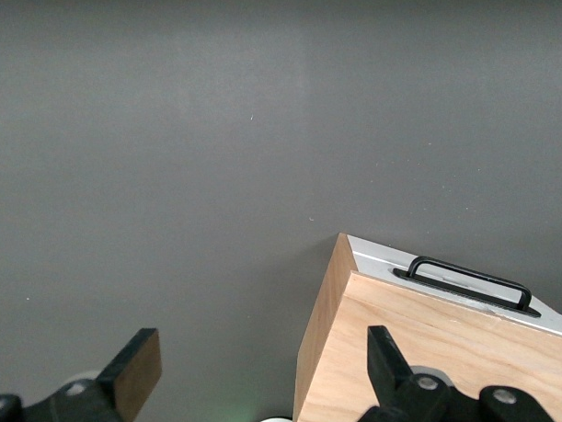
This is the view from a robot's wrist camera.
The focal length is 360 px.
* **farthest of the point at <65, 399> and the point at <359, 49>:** the point at <359, 49>
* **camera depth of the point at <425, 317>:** 43.4 centimetres
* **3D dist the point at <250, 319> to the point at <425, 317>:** 35.5 centimetres
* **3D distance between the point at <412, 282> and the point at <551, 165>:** 35.2 centimetres
